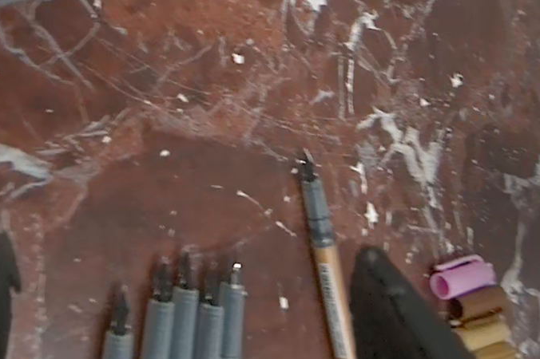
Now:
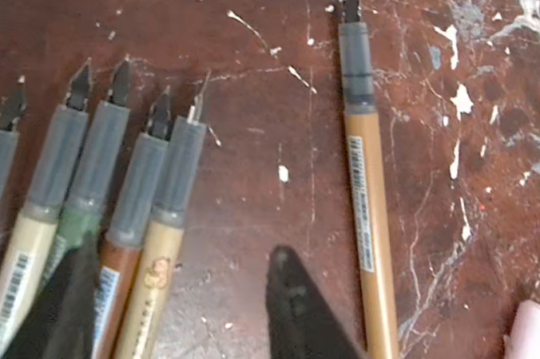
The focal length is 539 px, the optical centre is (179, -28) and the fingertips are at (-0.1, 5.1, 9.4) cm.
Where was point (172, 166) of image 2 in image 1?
[227, 325]
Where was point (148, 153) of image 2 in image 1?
[210, 319]
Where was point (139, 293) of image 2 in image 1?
out of view
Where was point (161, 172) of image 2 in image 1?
[221, 332]
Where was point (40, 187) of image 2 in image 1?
out of view
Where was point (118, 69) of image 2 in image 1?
[182, 259]
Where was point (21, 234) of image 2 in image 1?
out of view
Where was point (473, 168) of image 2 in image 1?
[383, 260]
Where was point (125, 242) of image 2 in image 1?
out of view
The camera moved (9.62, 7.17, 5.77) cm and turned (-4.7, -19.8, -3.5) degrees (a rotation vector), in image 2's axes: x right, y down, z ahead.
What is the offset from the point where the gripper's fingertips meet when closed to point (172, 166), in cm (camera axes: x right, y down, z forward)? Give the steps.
In image 1: (227, 325)
Lens distortion: small
With the camera's turn undone = (227, 325) rotated by (4.7, 19.8, 3.5) degrees = (399, 300)
Disparity in x = 399 - 172 = 227 px
Pixels from centre = 399 - 179 = 220 px
Depth = (focal length * move right - pixels from centre * move ahead) / disparity = (539 * 9.62 - 220 * 5.77) / 227 = (5185.18 - 1269.4) / 227 = 3915.78 / 227 = 17.3 cm
Right of the camera ≈ -0.2 cm
Down from the camera ≈ 5.8 cm
Offset = (right, down, depth) - fingertips = (-0.2, 5.8, 17.3) - (-0.1, 5.1, 9.4) = (-0.1, 0.7, 7.9) cm
If I closed now, would that point be between the fingertips? no
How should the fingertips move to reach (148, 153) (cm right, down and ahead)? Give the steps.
In image 1: (210, 319)
Lens distortion: small
With the camera's turn undone = (210, 319) rotated by (4.7, 19.8, 3.5) degrees = (381, 289)
Disparity in x = 381 - 148 = 233 px
Pixels from centre = 381 - 179 = 202 px
Depth = (focal length * move right - pixels from centre * move ahead) / disparity = (539 * 9.62 - 202 * 5.77) / 233 = (5185.18 - 1165.54) / 233 = 4019.64 / 233 = 17.3 cm
Right of the camera ≈ -1.0 cm
Down from the camera ≈ 5.5 cm
Offset = (right, down, depth) - fingertips = (-1.0, 5.5, 17.3) - (-0.1, 5.1, 9.4) = (-0.9, 0.4, 7.9) cm
If I closed now, would that point be between the fingertips? no
